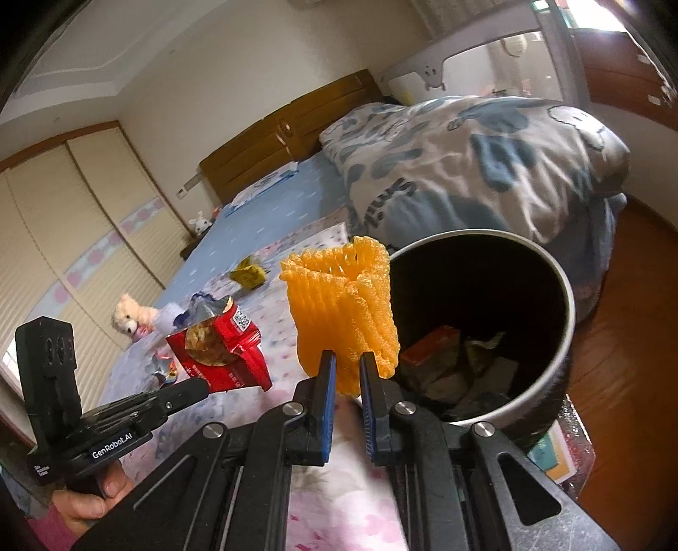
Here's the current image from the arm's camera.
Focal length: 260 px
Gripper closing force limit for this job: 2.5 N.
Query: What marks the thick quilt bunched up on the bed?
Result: Blue-grey patches and dark lettering
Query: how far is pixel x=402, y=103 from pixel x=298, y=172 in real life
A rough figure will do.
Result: Approximately 98 cm
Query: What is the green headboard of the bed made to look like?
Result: The headboard is brown, and looks like wood.
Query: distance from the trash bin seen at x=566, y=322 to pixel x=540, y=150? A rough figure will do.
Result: Approximately 32 cm
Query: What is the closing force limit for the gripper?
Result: The gripper's closing force limit is 2.5 N.
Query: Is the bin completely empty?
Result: No, there is some rubbish inside the bin.
